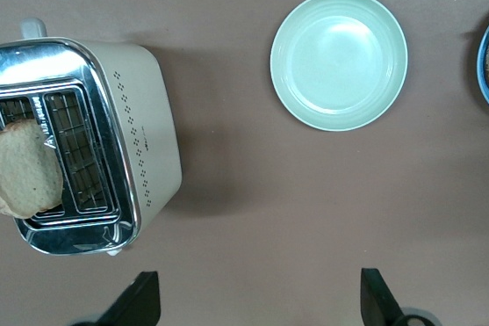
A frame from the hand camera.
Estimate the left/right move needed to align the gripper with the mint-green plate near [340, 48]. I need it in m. right by 0.093 m
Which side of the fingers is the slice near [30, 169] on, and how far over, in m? left by 0.269 m
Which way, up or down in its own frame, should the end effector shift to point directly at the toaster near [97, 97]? up
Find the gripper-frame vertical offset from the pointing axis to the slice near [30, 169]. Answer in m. up by 0.022 m
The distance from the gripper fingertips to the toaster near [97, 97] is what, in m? about 0.292 m
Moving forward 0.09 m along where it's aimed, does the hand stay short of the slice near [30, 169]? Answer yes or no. yes
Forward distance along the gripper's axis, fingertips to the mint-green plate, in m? about 0.355 m
